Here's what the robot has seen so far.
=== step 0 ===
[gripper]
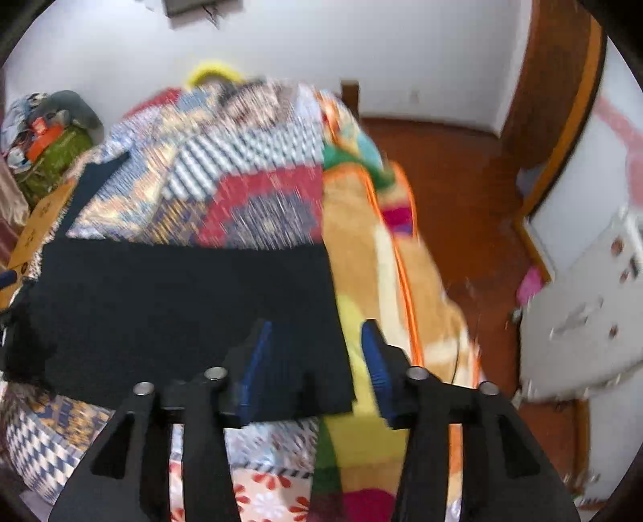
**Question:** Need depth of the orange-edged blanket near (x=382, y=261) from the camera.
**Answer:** Measured from the camera, the orange-edged blanket near (x=382, y=261) is 268 millimeters away.

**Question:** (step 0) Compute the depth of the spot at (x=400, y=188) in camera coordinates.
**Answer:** Judging by eye, the spot at (x=400, y=188) is 312 millimeters from the camera.

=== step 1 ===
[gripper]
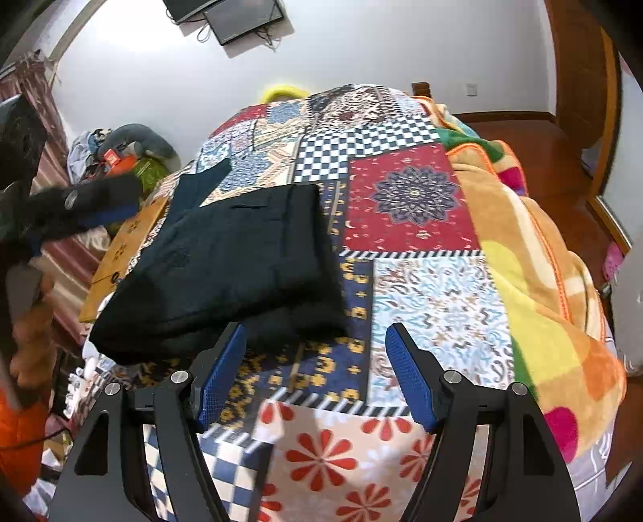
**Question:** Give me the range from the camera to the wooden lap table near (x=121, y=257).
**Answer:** In camera coordinates, the wooden lap table near (x=121, y=257) has a depth of 667 millimeters.

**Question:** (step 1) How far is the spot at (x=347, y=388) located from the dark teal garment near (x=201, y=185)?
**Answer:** The distance separating the spot at (x=347, y=388) and the dark teal garment near (x=201, y=185) is roughly 618 millimeters.

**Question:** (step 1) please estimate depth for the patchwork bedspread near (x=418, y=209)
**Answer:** The z-distance from the camera to the patchwork bedspread near (x=418, y=209) is 288 millimeters.

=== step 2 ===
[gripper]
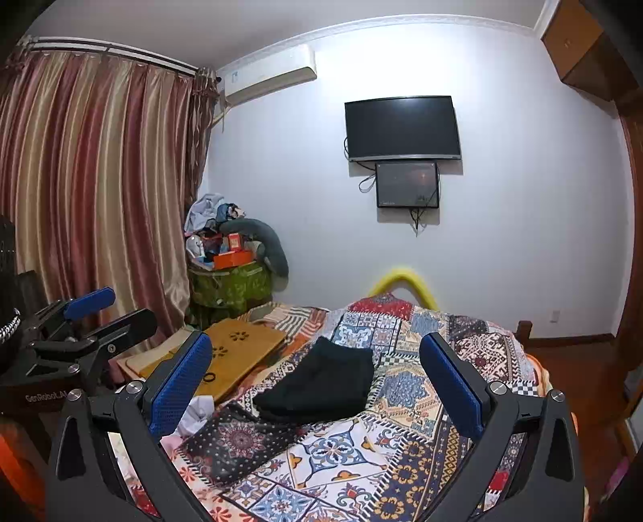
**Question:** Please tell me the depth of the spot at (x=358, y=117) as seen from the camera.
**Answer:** From the lens, the spot at (x=358, y=117) is about 1439 millimeters away.

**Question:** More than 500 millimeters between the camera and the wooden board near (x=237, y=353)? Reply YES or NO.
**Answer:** YES

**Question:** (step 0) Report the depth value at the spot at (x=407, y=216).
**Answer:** Relative to the camera, the spot at (x=407, y=216) sits at a depth of 310 millimeters.

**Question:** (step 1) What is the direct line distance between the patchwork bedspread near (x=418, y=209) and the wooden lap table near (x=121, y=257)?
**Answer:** The patchwork bedspread near (x=418, y=209) and the wooden lap table near (x=121, y=257) sit about 881 millimeters from each other.

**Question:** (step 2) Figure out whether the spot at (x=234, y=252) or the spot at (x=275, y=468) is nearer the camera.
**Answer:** For the spot at (x=275, y=468) versus the spot at (x=234, y=252), closer to the camera is the spot at (x=275, y=468).

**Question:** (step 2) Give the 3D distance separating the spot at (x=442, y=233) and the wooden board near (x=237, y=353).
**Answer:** A straight line from the spot at (x=442, y=233) to the wooden board near (x=237, y=353) would be 1367 millimeters long.

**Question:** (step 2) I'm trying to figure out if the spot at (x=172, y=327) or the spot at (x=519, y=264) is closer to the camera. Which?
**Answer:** Looking at the spot at (x=172, y=327) and the spot at (x=519, y=264), what sits nearer the lens is the spot at (x=519, y=264).

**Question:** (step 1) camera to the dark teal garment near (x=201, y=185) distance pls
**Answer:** Along the camera's viewing axis, the dark teal garment near (x=201, y=185) is 588 millimeters out.

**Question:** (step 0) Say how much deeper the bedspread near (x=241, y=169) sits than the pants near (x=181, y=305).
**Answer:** Relative to the pants near (x=181, y=305), the bedspread near (x=241, y=169) is further back by 129 millimeters.

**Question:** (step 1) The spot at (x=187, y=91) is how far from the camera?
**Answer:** Looking through the camera, the spot at (x=187, y=91) is about 1162 millimeters away.

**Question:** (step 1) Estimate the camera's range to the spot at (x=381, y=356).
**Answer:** The depth of the spot at (x=381, y=356) is 173 millimeters.

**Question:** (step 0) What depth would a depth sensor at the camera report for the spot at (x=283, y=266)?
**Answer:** The spot at (x=283, y=266) lies at roughly 273 millimeters from the camera.

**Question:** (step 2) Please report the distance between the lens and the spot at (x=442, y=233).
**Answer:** From the lens, the spot at (x=442, y=233) is about 1443 millimeters away.

